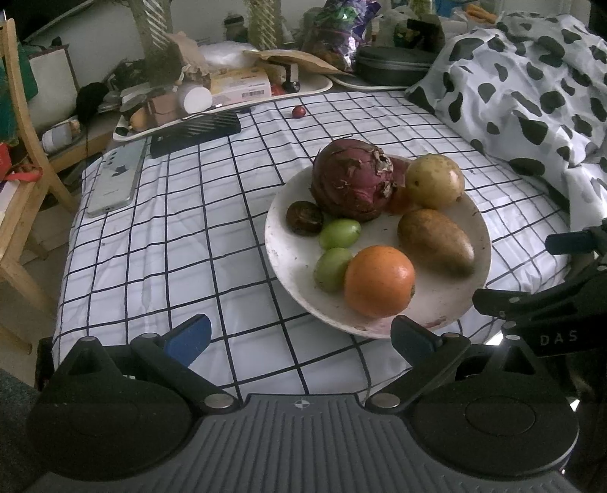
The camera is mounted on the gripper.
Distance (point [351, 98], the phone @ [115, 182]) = 42.5 centimeters.
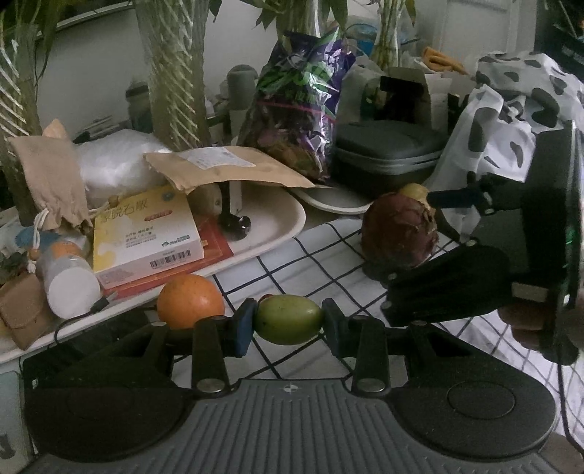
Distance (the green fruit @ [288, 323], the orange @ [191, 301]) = 8.0 centimeters.
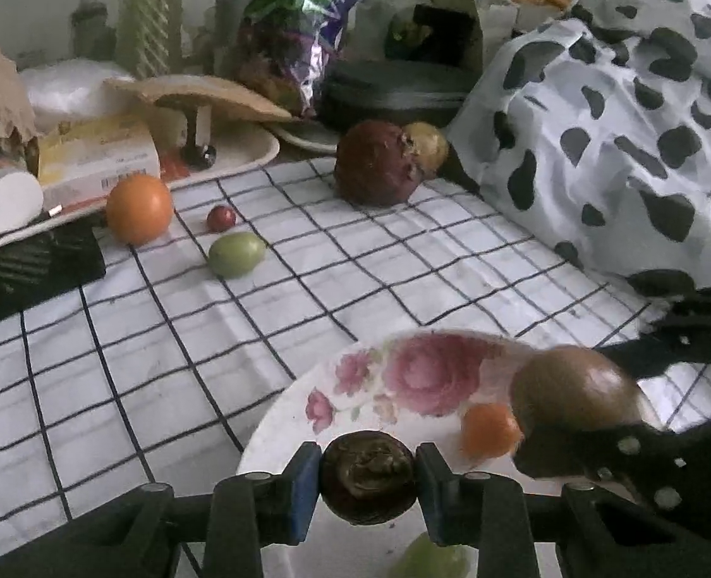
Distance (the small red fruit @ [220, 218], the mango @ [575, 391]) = 27.9 centimeters.
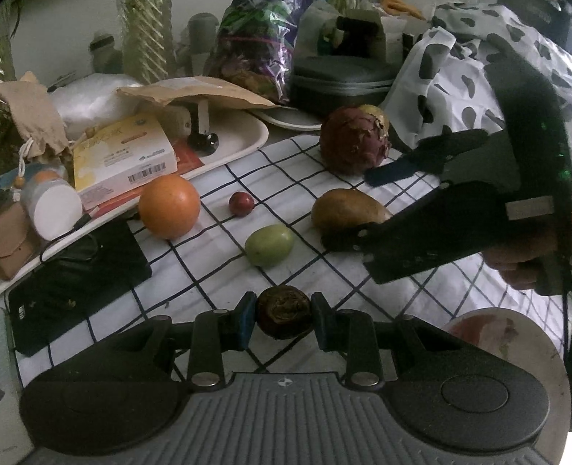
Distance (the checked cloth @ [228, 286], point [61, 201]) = 17.0 centimeters.
